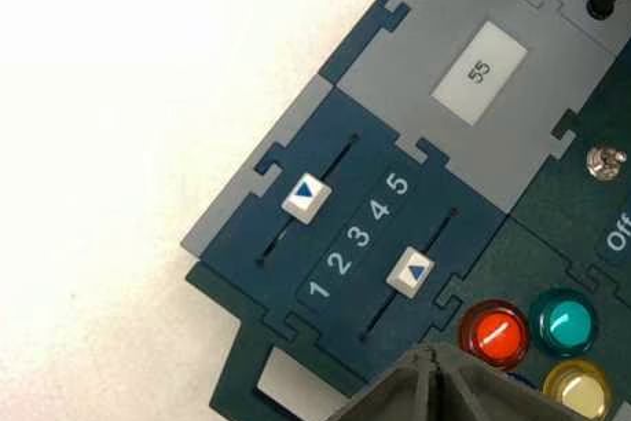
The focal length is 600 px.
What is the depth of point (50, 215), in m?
0.334
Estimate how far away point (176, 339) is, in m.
0.337
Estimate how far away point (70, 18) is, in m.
0.346
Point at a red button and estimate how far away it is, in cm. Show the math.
Pixel: (495, 330)
Edges: (465, 316), (527, 347)
Size in the image = sqrt((527 - 465)**2 + (347 - 316)**2) = 69 px
Real size ~ 3.1 cm
Depth = focal length * real size / size in the image = 600 * 3.1 / 69 = 27.0 cm
